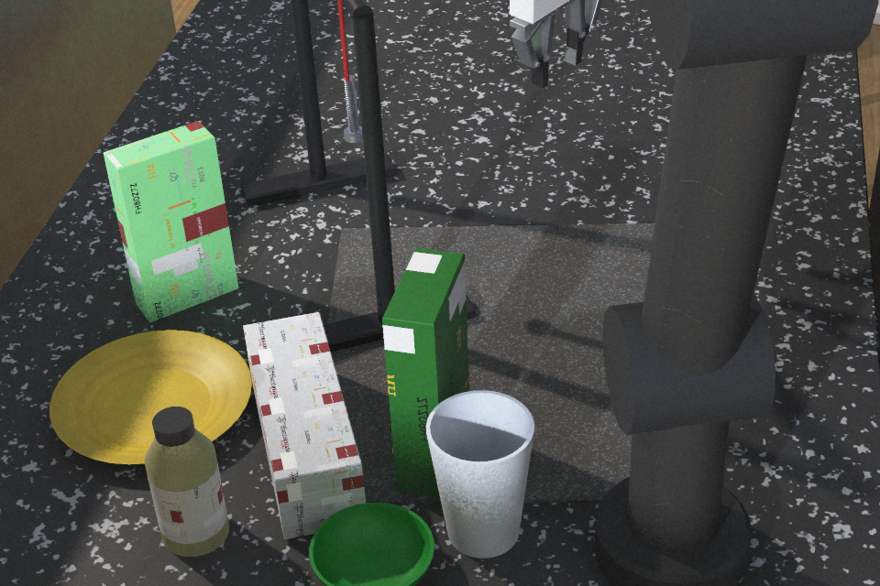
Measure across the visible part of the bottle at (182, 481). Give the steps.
Actual span: about 5.2 cm
Edges: (151, 488), (219, 474)
Apparent span = sqrt((219 - 151)^2 + (488 - 474)^2) = 69 px
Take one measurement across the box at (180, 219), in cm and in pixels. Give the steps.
Actual span: about 9.8 cm
Edges: (120, 233), (226, 210)
Apparent span = sqrt((226 - 120)^2 + (233 - 210)^2) = 108 px
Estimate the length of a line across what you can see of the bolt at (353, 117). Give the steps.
Actual span: about 6.1 cm
Edges: (353, 76), (353, 142)
Apparent span = 142 - 76 = 66 px
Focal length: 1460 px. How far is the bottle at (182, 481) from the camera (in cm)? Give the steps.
Depth = focal length * actual span / apparent span = 1460 * 5.2 / 69 = 110.0 cm
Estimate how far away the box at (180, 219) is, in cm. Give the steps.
Depth = focal length * actual span / apparent span = 1460 * 9.8 / 108 = 132.5 cm
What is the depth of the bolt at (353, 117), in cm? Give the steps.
Depth = focal length * actual span / apparent span = 1460 * 6.1 / 66 = 134.9 cm
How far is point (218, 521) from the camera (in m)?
1.130
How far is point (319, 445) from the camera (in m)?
1.128
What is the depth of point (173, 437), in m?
1.073
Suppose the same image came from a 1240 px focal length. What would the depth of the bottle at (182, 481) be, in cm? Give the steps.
Depth = focal length * actual span / apparent span = 1240 * 5.2 / 69 = 93.4 cm
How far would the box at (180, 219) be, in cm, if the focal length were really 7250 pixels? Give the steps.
Depth = focal length * actual span / apparent span = 7250 * 9.8 / 108 = 657.9 cm
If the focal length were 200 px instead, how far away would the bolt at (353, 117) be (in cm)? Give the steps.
Depth = focal length * actual span / apparent span = 200 * 6.1 / 66 = 18.5 cm
